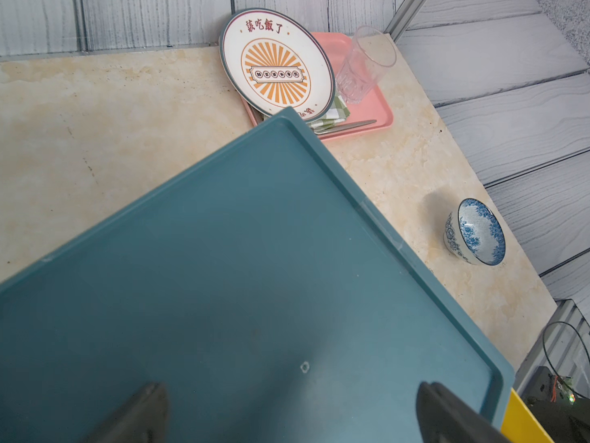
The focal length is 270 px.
1. Tell me if the spot at pixel column 436, row 438 is nearer to the camera than 6 centimetres.
A. Yes
B. No
B
2. Next: the spot at pixel column 453, row 167 or the spot at pixel column 141, row 255, which is closer to the camera?
A. the spot at pixel column 141, row 255
B. the spot at pixel column 453, row 167
A
3. what is distance of the spot at pixel column 193, row 118 to the camera
A. 38.6 centimetres
B. 19.3 centimetres
A
4. the camera and the spot at pixel column 66, row 390 more than 4.6 centimetres apart?
A. Yes
B. No
A
5. How far away from the viewer does the spot at pixel column 468, row 181 sit?
A. 33.8 centimetres
B. 10.3 centimetres
C. 18.6 centimetres
D. 61.2 centimetres
D
6. Where along the depth axis is the spot at pixel column 424, row 12, counting from the camera?
A. 128.2 centimetres
B. 66.1 centimetres
B
